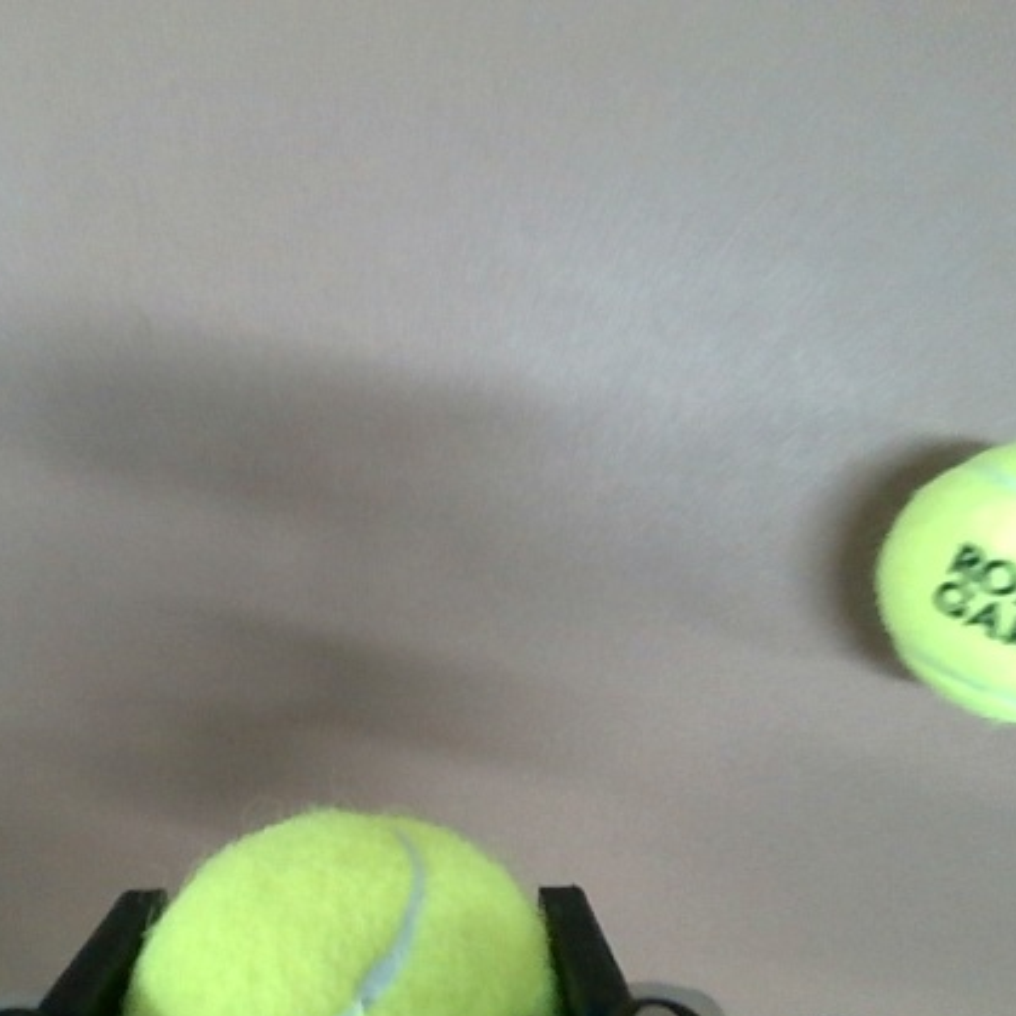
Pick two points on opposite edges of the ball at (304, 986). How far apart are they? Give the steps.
Actual size ≈ 5.2 cm
Edge pixels: (132, 986), (556, 986)
Size in the image = 556 − 132 = 424 px
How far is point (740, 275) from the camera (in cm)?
24.9
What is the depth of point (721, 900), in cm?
28.6
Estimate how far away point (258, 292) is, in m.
0.260
